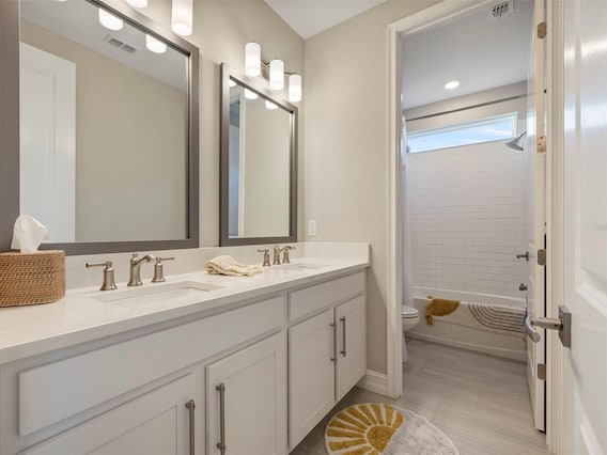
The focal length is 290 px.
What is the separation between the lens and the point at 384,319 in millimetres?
1988

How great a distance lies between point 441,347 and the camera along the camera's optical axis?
2842 mm

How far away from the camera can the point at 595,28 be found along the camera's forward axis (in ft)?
1.47

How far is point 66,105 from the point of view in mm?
1064

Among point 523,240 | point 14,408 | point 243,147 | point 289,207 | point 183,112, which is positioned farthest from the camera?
point 523,240

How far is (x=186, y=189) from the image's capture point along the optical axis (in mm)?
1454

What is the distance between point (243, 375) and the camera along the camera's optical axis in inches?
40.7

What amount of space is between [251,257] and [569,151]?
1.52 metres

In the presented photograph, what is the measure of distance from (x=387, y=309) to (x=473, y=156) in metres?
2.39

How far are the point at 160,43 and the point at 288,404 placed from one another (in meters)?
1.75

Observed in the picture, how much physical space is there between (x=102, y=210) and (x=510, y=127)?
12.3 feet

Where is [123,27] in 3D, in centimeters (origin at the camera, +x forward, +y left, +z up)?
(123, 78, 87)

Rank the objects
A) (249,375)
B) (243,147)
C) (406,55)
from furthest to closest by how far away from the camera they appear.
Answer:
(406,55) > (243,147) > (249,375)

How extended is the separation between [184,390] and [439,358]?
2390 mm

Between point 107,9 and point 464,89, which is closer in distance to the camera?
point 107,9

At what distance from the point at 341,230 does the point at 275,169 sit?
2.15ft

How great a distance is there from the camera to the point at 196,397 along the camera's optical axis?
87 cm

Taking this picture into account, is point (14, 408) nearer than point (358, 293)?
Yes

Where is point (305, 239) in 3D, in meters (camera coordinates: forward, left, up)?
(2.31, -0.01, -0.10)

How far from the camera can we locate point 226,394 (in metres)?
0.96

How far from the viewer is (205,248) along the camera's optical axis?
1.52 m

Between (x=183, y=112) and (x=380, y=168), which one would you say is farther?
(x=380, y=168)

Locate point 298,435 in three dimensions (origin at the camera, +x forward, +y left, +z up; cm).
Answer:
(131, 3, -93)
